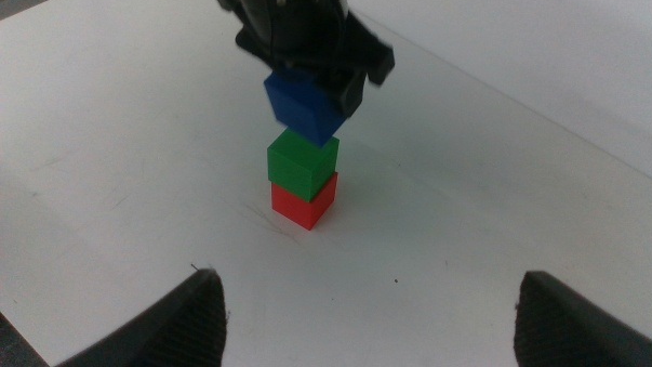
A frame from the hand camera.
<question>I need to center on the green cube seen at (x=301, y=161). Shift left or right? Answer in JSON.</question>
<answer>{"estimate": "left"}</answer>
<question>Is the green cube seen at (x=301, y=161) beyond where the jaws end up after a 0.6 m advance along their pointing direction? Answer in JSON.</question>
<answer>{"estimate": false}</answer>
